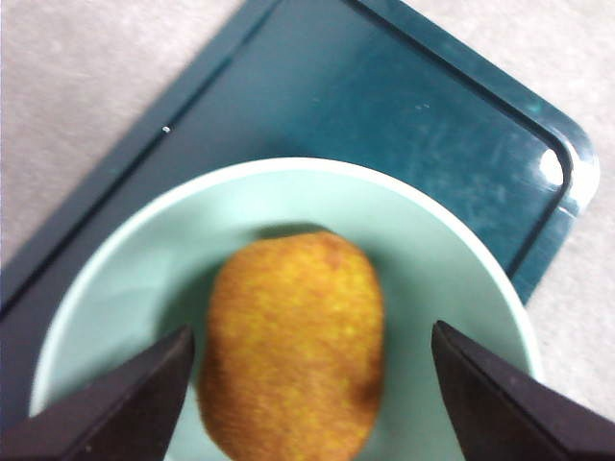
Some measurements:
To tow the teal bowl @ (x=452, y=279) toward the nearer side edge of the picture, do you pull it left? no
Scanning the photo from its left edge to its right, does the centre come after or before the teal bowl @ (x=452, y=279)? before
